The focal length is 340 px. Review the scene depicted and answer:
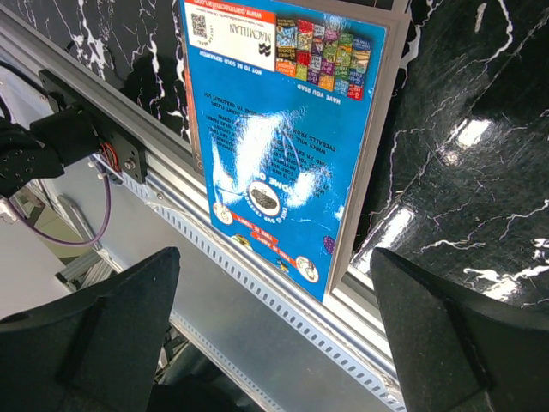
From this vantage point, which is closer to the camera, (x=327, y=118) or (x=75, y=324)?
(x=75, y=324)

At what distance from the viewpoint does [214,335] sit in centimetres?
66.0

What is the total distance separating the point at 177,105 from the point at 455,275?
0.278 meters

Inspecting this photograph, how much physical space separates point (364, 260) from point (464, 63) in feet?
0.548

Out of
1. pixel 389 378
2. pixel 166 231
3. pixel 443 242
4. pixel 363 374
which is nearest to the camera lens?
pixel 443 242

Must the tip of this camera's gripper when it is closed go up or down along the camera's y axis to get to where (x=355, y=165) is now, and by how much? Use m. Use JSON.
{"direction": "up", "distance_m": 0.042}

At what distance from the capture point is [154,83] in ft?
1.057

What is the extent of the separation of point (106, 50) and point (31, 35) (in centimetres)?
18.1

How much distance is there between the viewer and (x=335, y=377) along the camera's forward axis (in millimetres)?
435

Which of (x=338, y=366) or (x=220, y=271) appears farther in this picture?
(x=220, y=271)

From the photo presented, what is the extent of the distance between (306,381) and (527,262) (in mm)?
397

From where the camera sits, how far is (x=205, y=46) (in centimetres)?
19.9

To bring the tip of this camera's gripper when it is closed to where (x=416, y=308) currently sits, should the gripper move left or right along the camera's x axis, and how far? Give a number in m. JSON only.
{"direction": "right", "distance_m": 0.044}

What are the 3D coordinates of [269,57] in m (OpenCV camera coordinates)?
(-0.004, -0.080, 0.175)

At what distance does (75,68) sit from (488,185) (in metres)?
0.455

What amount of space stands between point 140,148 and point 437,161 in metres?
0.334

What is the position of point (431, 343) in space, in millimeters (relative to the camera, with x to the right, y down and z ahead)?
(42, 37, 91)

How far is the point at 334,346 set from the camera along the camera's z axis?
15.37 inches

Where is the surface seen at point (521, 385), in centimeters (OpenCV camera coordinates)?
(4.4, 3.2, 6.0)

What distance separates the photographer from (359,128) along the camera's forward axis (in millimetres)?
161

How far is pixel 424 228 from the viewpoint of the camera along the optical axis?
0.230 metres

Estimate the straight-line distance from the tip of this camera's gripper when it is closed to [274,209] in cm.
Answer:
9.7

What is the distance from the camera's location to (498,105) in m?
0.163

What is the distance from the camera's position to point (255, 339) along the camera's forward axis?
535 mm

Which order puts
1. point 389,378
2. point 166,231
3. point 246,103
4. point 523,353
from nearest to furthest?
point 523,353
point 246,103
point 389,378
point 166,231

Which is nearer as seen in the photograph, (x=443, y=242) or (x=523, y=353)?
(x=523, y=353)

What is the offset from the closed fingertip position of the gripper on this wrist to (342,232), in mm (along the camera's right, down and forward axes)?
(43, -5, 63)
